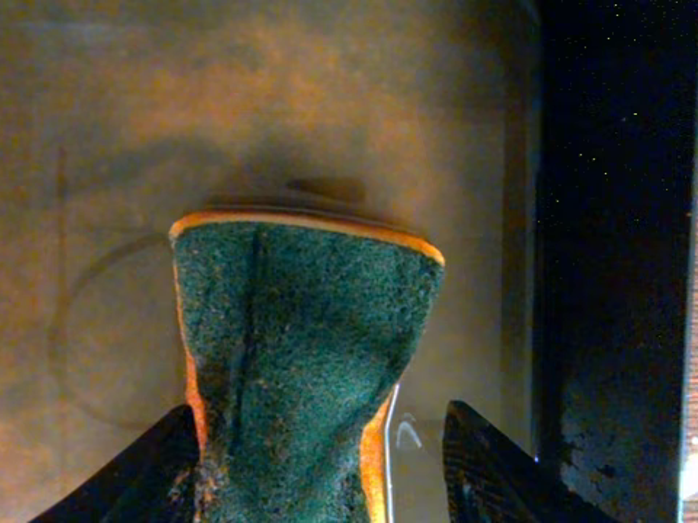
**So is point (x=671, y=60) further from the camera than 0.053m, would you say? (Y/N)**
Y

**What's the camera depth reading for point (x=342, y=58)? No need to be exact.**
Point (x=342, y=58) sits about 0.12m away.

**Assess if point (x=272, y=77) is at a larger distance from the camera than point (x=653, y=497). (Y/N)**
Y

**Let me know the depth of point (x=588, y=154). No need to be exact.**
Looks like 0.10m.

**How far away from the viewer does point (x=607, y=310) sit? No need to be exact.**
Around 0.10m.

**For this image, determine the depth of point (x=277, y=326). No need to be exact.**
0.09m from the camera.

